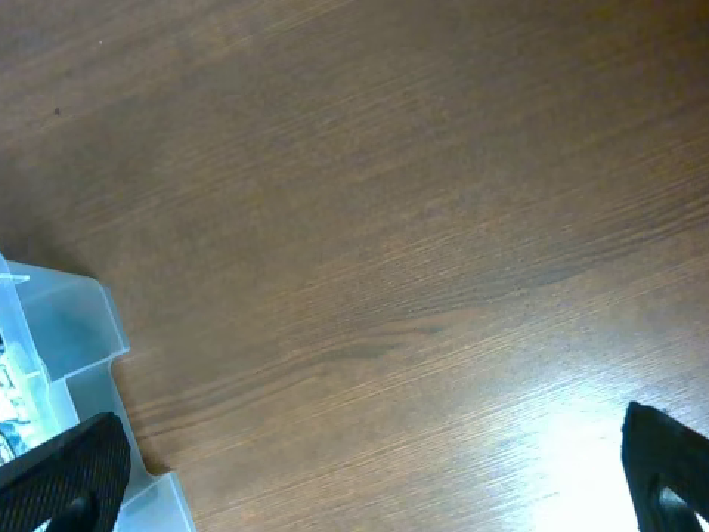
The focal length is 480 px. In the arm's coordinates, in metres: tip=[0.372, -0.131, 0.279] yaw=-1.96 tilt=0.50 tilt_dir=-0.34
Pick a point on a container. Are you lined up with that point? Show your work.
Container: pixel (52, 308)
Where the gripper would land: (365, 332)
Offset right in the picture ≈ -0.195 m
Offset up in the picture ≈ 0.020 m
Picture right, in the arm's axes = (cos(yaw), sin(yaw)) = (cos(-1.96), sin(-1.96)) = (-0.379, -0.925)
Picture up, in the arm's axes = (-sin(yaw), cos(yaw)) = (0.925, -0.379)
Move = offset right × picture right + offset up × picture up = -0.195 × (-0.379, -0.925) + 0.020 × (0.925, -0.379) = (0.092, 0.173) m
Target = tip + move = (0.372, -0.131) + (0.092, 0.173) = (0.464, 0.042) m
Distance to move = √(0.092² + 0.173²) = 0.196 m
Lined up (within 0.02 m)? 0.196 ≥ 0.02, so no
